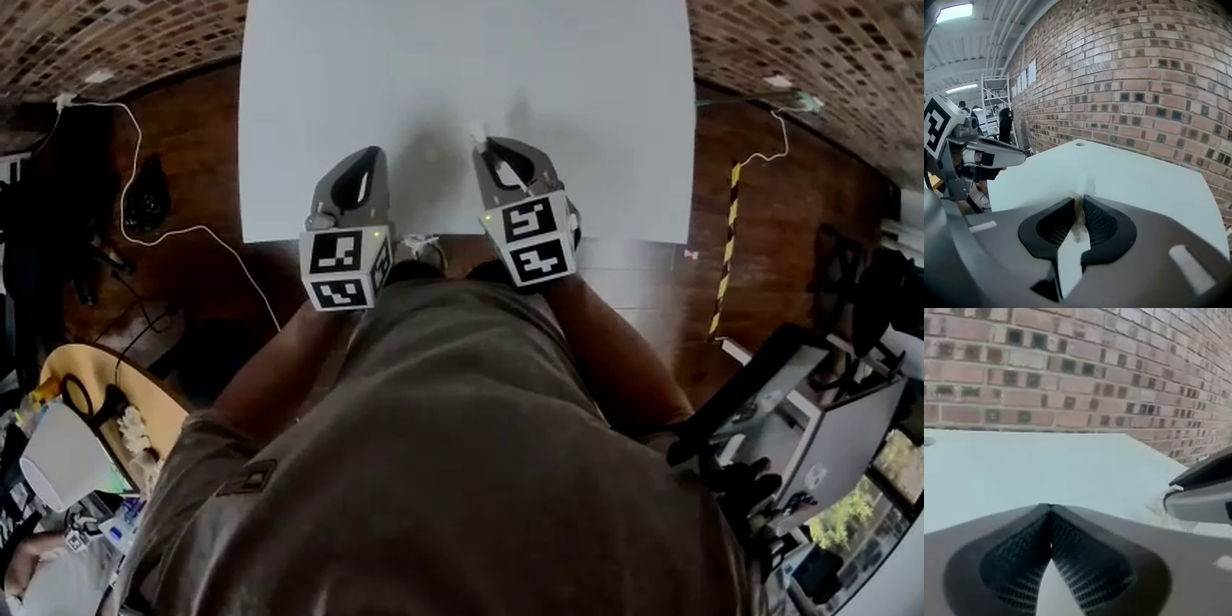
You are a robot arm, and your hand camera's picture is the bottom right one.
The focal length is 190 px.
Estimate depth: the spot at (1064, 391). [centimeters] 58.0 cm.
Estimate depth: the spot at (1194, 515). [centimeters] 15.6 cm.
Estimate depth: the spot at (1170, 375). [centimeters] 79.8 cm.
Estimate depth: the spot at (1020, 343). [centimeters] 43.7 cm.
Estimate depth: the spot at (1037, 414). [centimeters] 57.2 cm.
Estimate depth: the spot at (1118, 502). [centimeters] 36.0 cm.
